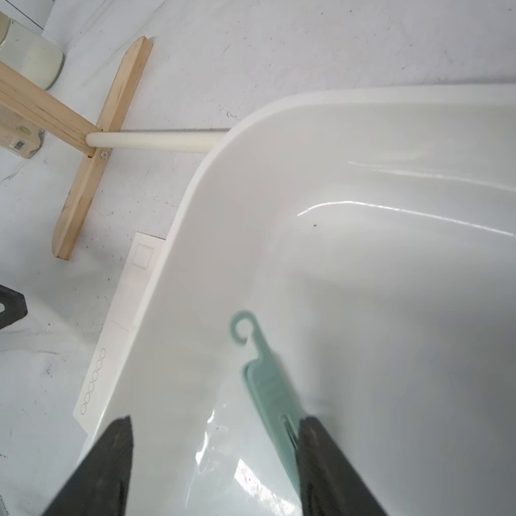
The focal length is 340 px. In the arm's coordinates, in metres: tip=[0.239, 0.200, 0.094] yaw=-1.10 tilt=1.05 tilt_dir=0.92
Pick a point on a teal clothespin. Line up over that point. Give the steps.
Teal clothespin: pixel (269, 388)
Where the gripper would land: (320, 428)
Offset right in the picture ≈ -0.020 m
Offset up in the picture ≈ 0.015 m
Picture right, in the arm's axes = (cos(yaw), sin(yaw)) = (cos(-1.10), sin(-1.10)) = (0.454, -0.891)
Picture up, in the arm's axes = (-sin(yaw), cos(yaw)) = (0.891, 0.454)
Move = offset right × picture right + offset up × picture up = -0.020 × (0.454, -0.891) + 0.015 × (0.891, 0.454) = (0.004, 0.025) m
Target = tip + move = (0.239, 0.200) + (0.004, 0.025) = (0.243, 0.225) m
Distance to move = √(0.004² + 0.025²) = 0.025 m
Lined up before moving (within 0.02 m)? 0.025 ≥ 0.02, so no
